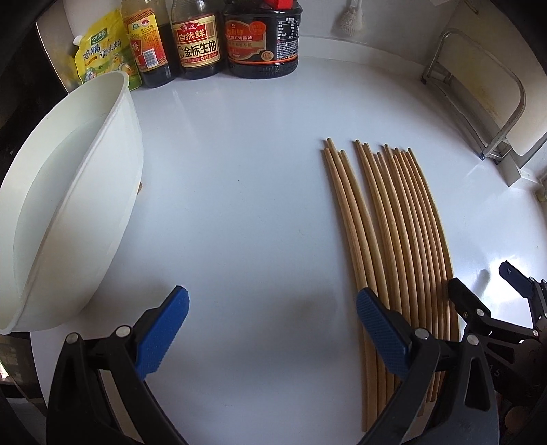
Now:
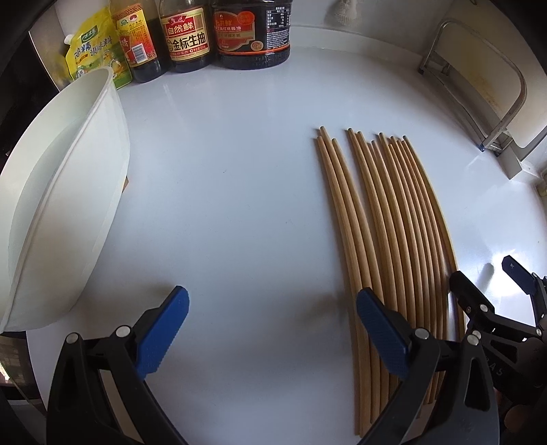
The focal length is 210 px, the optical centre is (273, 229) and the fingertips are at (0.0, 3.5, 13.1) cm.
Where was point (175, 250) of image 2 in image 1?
[188, 255]
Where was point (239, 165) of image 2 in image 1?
[250, 174]
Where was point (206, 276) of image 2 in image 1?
[214, 280]
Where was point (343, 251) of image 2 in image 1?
[349, 256]
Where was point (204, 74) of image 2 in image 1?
[213, 82]
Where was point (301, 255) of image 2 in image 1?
[309, 260]
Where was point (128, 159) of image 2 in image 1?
[142, 164]
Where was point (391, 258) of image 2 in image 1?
[395, 262]
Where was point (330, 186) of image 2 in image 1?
[337, 195]
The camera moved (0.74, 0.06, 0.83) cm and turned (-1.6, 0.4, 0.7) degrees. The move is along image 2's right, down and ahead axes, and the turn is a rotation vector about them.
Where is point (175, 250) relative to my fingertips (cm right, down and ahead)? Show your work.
Match in image 1: (188, 255)
Lens distortion: too large to triangulate
Depth by eye ≈ 13.0 cm
Right of the camera ≈ -6.6 cm
Down from the camera ≈ 1.4 cm
Offset = (right, down, depth) − fingertips = (-6.6, 1.4, 13.0) − (0.0, 3.5, 13.1) = (-6.6, -2.1, -0.1) cm
Would the fingertips close on that exact spot? no
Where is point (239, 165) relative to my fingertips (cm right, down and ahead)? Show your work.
Match in image 1: (250, 174)
Lens distortion: small
Without the rotation = (250, 174) rotated by (1.6, -0.4, -0.7) degrees = (248, 168)
Parallax in x = 248 − 239 = 9 px, too small to triangulate
Depth by eye ≈ 15.3 cm
Right of the camera ≈ -2.6 cm
Down from the camera ≈ -4.9 cm
Offset = (right, down, depth) − fingertips = (-2.6, -4.9, 15.3) − (0.0, 3.5, 13.1) = (-2.6, -8.4, 2.2) cm
Would the fingertips close on that exact spot? no
